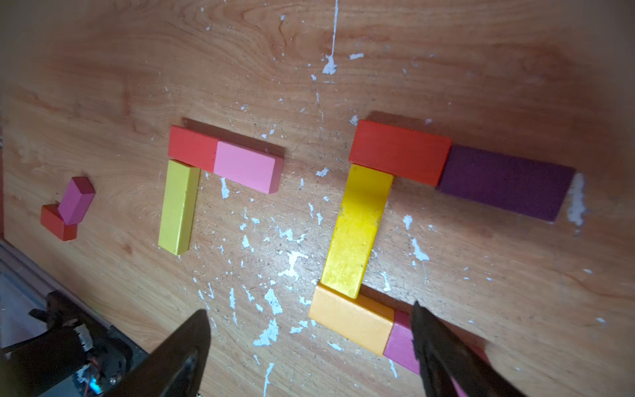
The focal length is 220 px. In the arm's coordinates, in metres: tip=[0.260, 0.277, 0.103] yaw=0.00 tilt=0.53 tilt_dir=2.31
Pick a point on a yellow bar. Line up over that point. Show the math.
Yellow bar: at (369, 184)
Spot straight below the gripper: (349, 259)
Error right in the picture ≈ 0.012 m
Error up in the picture ≈ 0.052 m
Picture right, in the arm's axes = (cos(yaw), sin(yaw)) = (cos(0.00), sin(0.00)) = (1.000, 0.000)
Picture up, in the arm's axes = (-sin(yaw), cos(yaw)) = (0.000, 1.000)
Move = error right * picture right + error up * picture up = 0.012 * (1.000, 0.000) + 0.052 * (0.000, 1.000) = (0.012, 0.052) m
Target = tip + move = (0.260, 0.277) + (0.012, 0.052) = (0.272, 0.329) m
Length of the move = sqrt(0.012^2 + 0.052^2) = 0.053 m
Lined up before the move (within 0.02 m)? 0.053 >= 0.02, so no
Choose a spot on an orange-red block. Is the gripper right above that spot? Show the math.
Orange-red block: at (402, 152)
Spot straight below the gripper: (349, 259)
Error right in the picture ≈ 0.033 m
Error up in the picture ≈ 0.072 m
Picture right, in the arm's axes = (cos(yaw), sin(yaw)) = (cos(0.00), sin(0.00)) = (1.000, 0.000)
Picture up, in the arm's axes = (-sin(yaw), cos(yaw)) = (0.000, 1.000)
Move = error right * picture right + error up * picture up = 0.033 * (1.000, 0.000) + 0.072 * (0.000, 1.000) = (0.033, 0.072) m
Target = tip + move = (0.260, 0.277) + (0.033, 0.072) = (0.293, 0.349) m
Length of the move = sqrt(0.033^2 + 0.072^2) = 0.079 m
Lined up (within 0.02 m)? 0.079 >= 0.02, so no
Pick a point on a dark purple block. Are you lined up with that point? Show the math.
Dark purple block: at (519, 185)
Spot straight below the gripper: (349, 259)
Error right in the picture ≈ 0.095 m
Error up in the picture ≈ 0.054 m
Picture right, in the arm's axes = (cos(yaw), sin(yaw)) = (cos(0.00), sin(0.00)) = (1.000, 0.000)
Picture up, in the arm's axes = (-sin(yaw), cos(yaw)) = (0.000, 1.000)
Move = error right * picture right + error up * picture up = 0.095 * (1.000, 0.000) + 0.054 * (0.000, 1.000) = (0.095, 0.054) m
Target = tip + move = (0.260, 0.277) + (0.095, 0.054) = (0.355, 0.331) m
Length of the move = sqrt(0.095^2 + 0.054^2) = 0.109 m
Lined up (within 0.02 m)? 0.109 >= 0.02, so no
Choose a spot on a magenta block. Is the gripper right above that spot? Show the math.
Magenta block: at (80, 192)
Spot straight below the gripper: (349, 259)
Error right in the picture ≈ -0.348 m
Error up in the picture ≈ 0.034 m
Picture right, in the arm's axes = (cos(yaw), sin(yaw)) = (cos(0.00), sin(0.00)) = (1.000, 0.000)
Picture up, in the arm's axes = (-sin(yaw), cos(yaw)) = (0.000, 1.000)
Move = error right * picture right + error up * picture up = -0.348 * (1.000, 0.000) + 0.034 * (0.000, 1.000) = (-0.348, 0.034) m
Target = tip + move = (0.260, 0.277) + (-0.348, 0.034) = (-0.088, 0.311) m
Length of the move = sqrt((-0.348)^2 + 0.034^2) = 0.350 m
Lined up (within 0.02 m)? 0.350 >= 0.02, so no
